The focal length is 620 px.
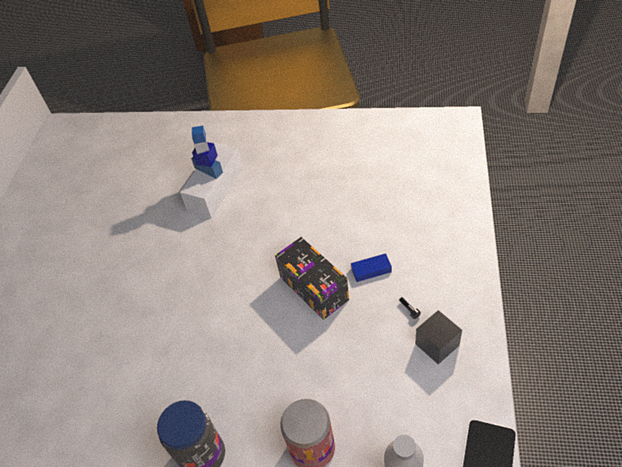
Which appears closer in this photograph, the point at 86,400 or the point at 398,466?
the point at 398,466

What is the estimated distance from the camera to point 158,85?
2.691 meters

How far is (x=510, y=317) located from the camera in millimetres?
1804

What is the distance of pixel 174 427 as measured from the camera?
890mm

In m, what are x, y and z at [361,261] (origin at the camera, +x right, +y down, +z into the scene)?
(0.098, 0.055, 1.185)

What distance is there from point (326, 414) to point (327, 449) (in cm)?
6.3

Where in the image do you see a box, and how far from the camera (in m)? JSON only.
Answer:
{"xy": [312, 277], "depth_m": 1.105}

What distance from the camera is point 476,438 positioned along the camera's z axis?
962 millimetres

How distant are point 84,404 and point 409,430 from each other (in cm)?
56.2

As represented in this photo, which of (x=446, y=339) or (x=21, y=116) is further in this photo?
(x=21, y=116)

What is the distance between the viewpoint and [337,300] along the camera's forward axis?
3.688 feet

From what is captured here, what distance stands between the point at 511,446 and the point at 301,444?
1.089 ft

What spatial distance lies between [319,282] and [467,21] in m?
2.070

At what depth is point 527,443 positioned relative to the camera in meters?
1.575

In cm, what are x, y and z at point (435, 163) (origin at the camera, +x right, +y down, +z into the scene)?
(27.3, -15.5, 135.5)

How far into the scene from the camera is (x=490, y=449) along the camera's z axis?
95.0 centimetres

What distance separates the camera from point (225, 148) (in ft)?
4.466

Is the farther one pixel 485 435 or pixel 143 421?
pixel 143 421
